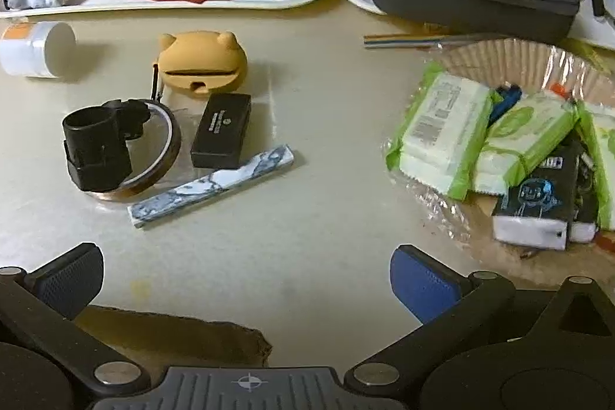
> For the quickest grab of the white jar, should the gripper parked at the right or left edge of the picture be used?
left
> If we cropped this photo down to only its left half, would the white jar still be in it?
yes
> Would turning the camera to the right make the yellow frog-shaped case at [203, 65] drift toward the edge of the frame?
yes
